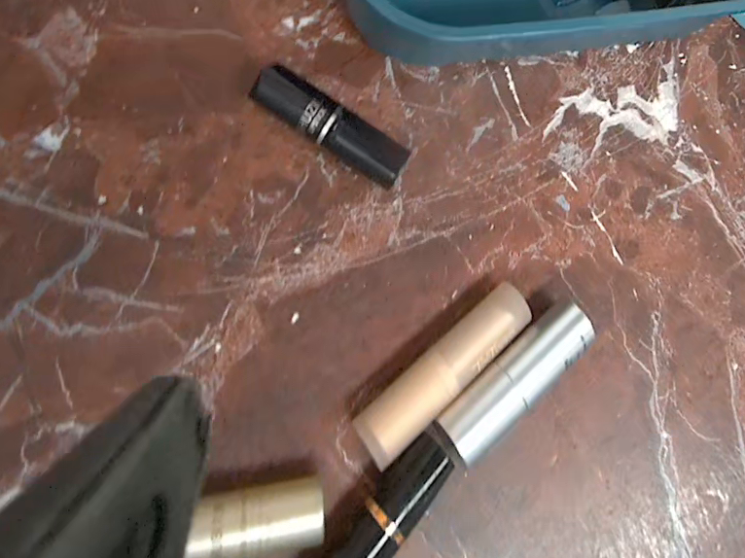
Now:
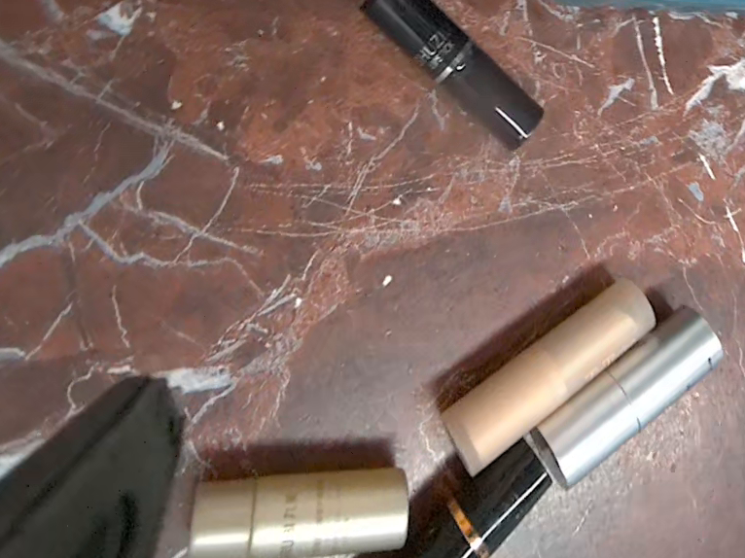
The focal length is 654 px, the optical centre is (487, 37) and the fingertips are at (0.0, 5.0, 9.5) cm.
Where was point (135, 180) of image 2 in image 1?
[71, 265]
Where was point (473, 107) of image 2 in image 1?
[354, 162]
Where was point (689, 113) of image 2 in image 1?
[546, 139]
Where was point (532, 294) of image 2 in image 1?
[426, 311]
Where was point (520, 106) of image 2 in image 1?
[388, 152]
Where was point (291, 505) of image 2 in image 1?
[218, 516]
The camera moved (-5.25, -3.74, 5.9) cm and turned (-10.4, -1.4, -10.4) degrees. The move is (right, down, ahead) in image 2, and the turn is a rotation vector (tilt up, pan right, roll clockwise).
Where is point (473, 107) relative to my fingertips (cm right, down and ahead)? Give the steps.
Match in image 1: (354, 162)
Lens distortion: small
Corrected for the turn = (354, 162) rotated by (10.4, 1.4, 10.4) degrees = (363, 18)
Parallax in x = 363 - 473 = -110 px
Pixels from centre = 363 - 487 = -124 px
Depth = (focal length * move right - pixels from centre * move ahead) / parallax = (654 * (-5.25) - (-124) * 5.9) / (-110) = (-3433.5 - (-731.6)) / (-110) = -2701.9 / (-110) = 24.6 cm
Right of the camera ~ -0.5 cm
Down from the camera ~ 2.4 cm
Offset = (right, down, depth) - fingertips = (-0.5, 2.4, 24.6) - (0.0, 5.0, 9.5) = (-0.5, -2.6, 15.1) cm
Is that point where the fingertips would close? no
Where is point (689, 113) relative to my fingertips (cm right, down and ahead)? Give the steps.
Match in image 1: (546, 139)
Lens distortion: small
Corrected for the turn = (546, 139) rotated by (10.4, 1.4, 10.4) degrees = (553, 30)
Parallax in x = 553 - 689 = -136 px
Pixels from centre = 553 - 487 = 66 px
Depth = (focal length * move right - pixels from centre * move ahead) / parallax = (654 * (-5.25) - 66 * 5.9) / (-136) = (-3433.5 - 389.4) / (-136) = -3822.9 / (-136) = 28.1 cm
Right of the camera ~ 8.7 cm
Down from the camera ~ 3.0 cm
Offset = (right, down, depth) - fingertips = (8.7, 3.0, 28.1) - (0.0, 5.0, 9.5) = (8.7, -2.0, 18.6) cm
Is that point where the fingertips would close? no
